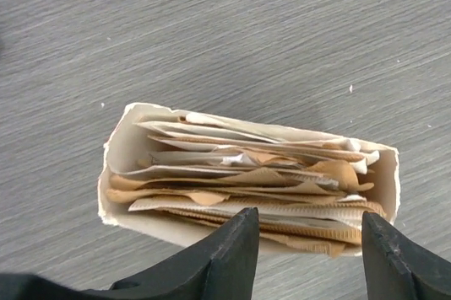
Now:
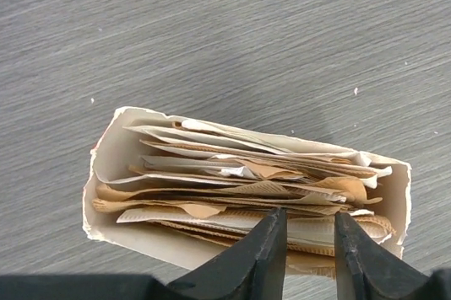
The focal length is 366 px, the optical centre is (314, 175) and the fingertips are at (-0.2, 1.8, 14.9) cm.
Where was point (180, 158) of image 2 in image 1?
[184, 152]
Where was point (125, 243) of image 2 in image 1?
[136, 227]
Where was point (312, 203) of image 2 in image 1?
[310, 192]
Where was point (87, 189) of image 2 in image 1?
[101, 179]
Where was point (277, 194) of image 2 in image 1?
[274, 181]
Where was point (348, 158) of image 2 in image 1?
[339, 144]
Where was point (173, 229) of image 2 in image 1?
[180, 216]
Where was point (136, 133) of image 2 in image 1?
[144, 129]
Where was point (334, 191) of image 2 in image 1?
[324, 175]
